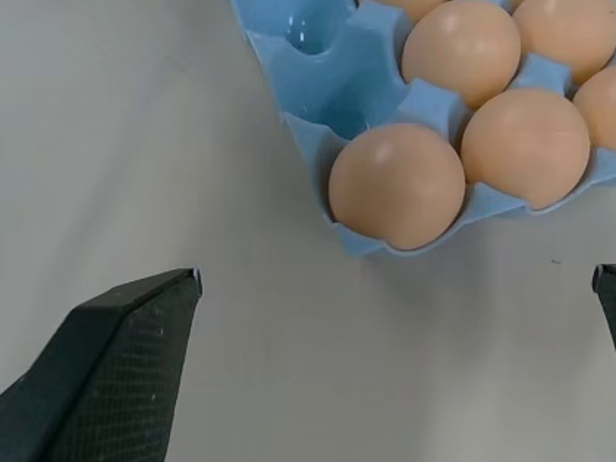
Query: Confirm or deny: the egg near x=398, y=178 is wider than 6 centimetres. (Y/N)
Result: N
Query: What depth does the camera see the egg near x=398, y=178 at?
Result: 18.3 centimetres from the camera.
